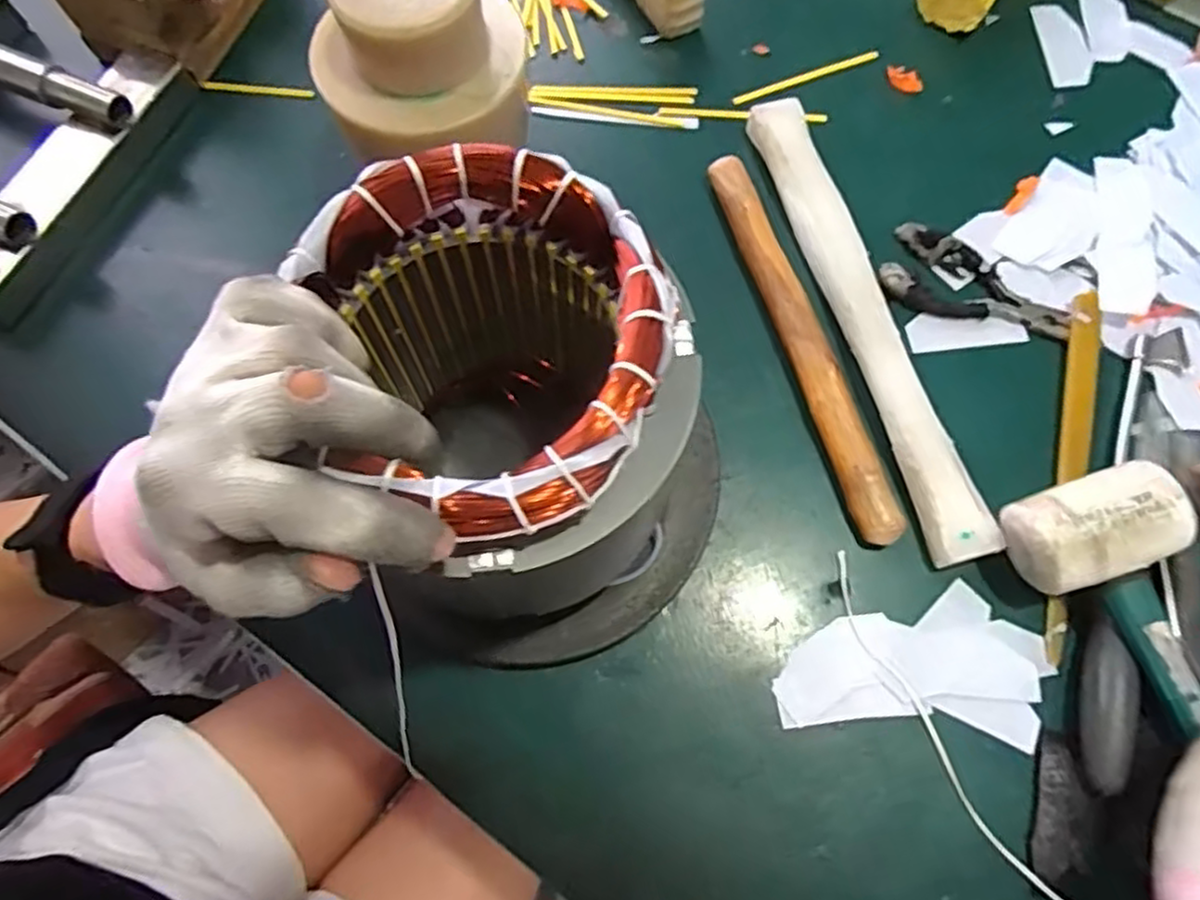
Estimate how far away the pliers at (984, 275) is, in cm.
43.1
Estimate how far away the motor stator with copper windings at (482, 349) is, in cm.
30.3
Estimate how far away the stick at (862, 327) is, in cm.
41.8
